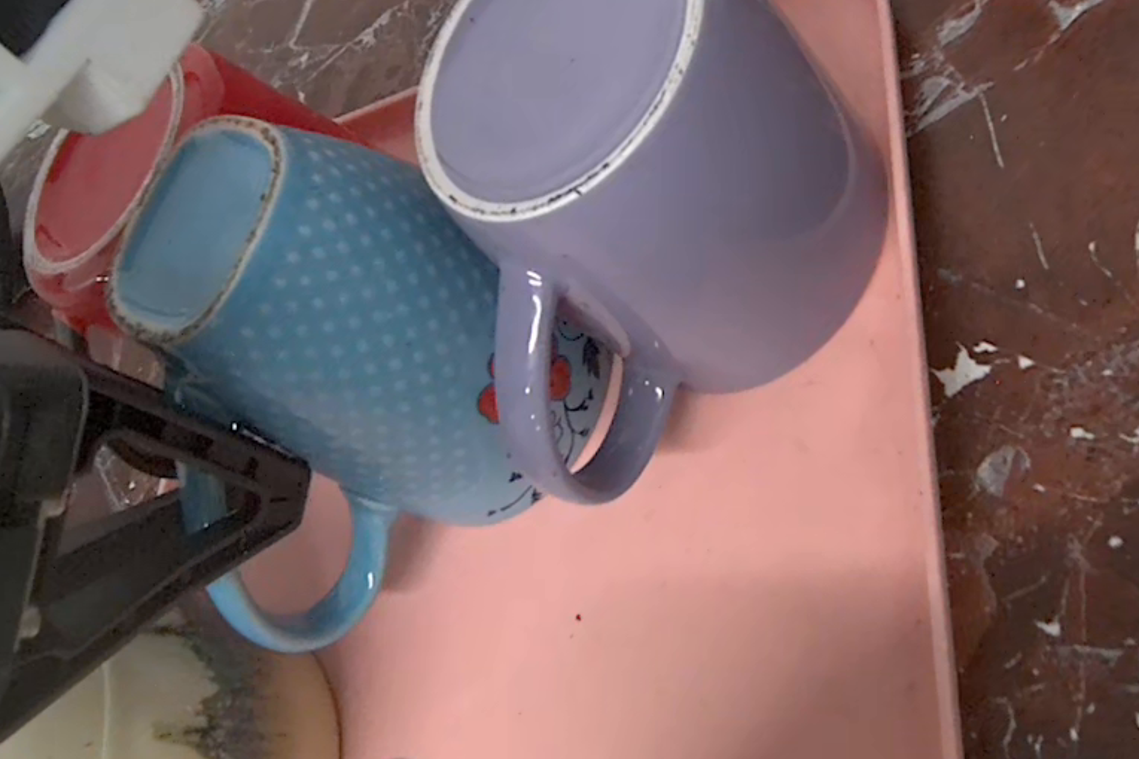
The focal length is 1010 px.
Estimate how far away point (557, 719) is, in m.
0.249
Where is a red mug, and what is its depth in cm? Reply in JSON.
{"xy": [60, 228], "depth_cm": 29.2}
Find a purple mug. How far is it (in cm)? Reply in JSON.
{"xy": [636, 142], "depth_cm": 18.8}
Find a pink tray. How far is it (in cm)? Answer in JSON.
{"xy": [666, 663], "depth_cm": 24.0}
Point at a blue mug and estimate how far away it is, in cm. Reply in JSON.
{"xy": [308, 290], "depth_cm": 22.1}
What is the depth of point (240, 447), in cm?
22.7
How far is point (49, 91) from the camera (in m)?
0.171
